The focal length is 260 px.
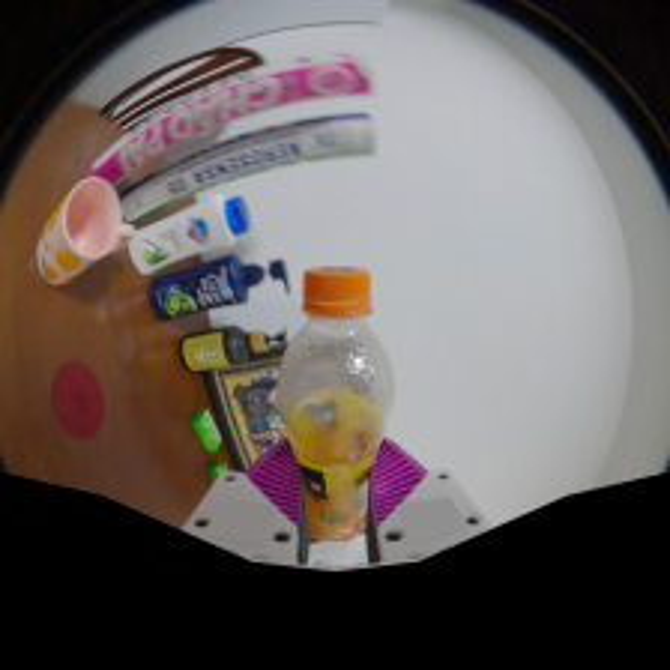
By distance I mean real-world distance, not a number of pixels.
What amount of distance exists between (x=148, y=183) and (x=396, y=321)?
22.29 inches

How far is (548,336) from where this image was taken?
1.878ft

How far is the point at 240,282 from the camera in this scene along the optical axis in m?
0.36

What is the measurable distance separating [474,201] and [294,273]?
0.49m

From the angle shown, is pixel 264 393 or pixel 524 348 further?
pixel 524 348

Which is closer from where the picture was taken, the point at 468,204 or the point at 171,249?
the point at 171,249

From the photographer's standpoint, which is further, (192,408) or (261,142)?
(192,408)

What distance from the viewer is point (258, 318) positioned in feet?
1.95

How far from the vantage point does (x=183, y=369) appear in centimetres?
43.9

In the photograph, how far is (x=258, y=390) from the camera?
0.53 m

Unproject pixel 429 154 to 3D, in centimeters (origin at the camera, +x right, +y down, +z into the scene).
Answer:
(23.7, -45.9, 51.8)

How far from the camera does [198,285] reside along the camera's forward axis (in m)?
0.35

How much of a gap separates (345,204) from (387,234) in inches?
4.66

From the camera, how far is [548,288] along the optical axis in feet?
1.81

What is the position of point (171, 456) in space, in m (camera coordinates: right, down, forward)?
(-0.273, 0.203, 0.332)

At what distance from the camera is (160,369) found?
36.4cm

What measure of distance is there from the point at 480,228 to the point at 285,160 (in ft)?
1.66
